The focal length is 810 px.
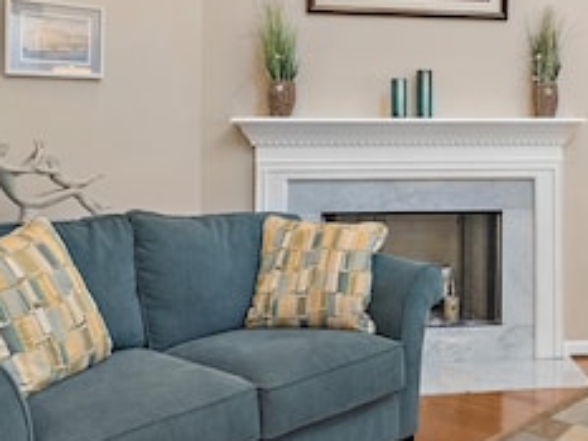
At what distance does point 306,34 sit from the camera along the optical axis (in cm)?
399

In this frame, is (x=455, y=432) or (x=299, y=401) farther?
(x=455, y=432)

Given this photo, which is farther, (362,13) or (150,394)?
(362,13)

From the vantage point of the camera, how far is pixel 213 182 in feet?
13.3

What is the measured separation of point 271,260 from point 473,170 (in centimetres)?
135

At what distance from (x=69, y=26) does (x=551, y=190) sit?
2328mm

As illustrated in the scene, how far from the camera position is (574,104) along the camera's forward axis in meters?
3.98

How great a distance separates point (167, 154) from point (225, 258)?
106 cm

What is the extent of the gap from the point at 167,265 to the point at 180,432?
82 centimetres

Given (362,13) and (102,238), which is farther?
(362,13)

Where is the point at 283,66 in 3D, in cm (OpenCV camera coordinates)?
(-3, -73, 388)

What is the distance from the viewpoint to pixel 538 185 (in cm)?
398

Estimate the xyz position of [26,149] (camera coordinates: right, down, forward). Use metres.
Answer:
(-1.04, -0.30, 3.64)

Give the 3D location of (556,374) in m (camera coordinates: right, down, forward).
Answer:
(1.25, 0.74, 3.78)

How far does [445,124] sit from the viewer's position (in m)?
3.84

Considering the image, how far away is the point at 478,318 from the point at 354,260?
5.02 ft

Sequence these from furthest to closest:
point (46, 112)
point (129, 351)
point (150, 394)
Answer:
point (46, 112) > point (129, 351) > point (150, 394)

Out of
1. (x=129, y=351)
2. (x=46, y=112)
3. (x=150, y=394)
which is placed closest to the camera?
(x=150, y=394)

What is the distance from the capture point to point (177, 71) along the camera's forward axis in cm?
397

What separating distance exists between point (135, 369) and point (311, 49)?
6.60ft

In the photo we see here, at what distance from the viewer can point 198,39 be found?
400 centimetres

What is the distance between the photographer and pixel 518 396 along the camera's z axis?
3.52 m

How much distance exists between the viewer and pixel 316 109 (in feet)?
13.2
